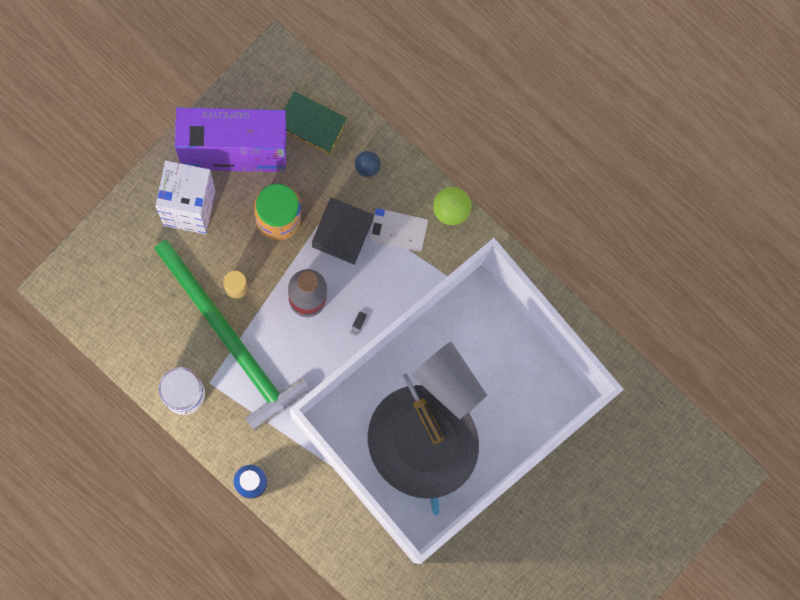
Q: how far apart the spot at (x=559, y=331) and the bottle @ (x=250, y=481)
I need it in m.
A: 0.53 m
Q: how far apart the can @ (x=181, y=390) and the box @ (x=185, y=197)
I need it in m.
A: 0.30 m
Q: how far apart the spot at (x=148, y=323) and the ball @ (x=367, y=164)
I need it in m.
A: 0.43 m
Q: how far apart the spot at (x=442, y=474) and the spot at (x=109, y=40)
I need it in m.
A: 1.53 m
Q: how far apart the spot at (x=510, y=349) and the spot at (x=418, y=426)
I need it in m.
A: 0.23 m
